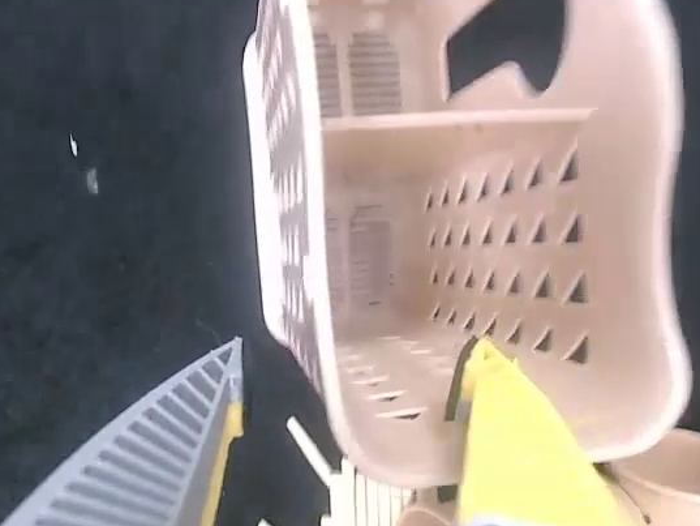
- the spot at 670,34 to the spot at 81,500 depth separation: 21.8 centimetres
- closer one (the spot at 184,430, the spot at 296,508): The spot at 184,430
- sensor-to-spot at 537,460 distance: 9.3 centimetres
- real distance the spot at 274,342 to the spot at 296,508: 7.6 centimetres
- lens-to-spot at 274,342 distance: 26.2 centimetres
- the spot at 395,212 camera depth: 24.1 centimetres
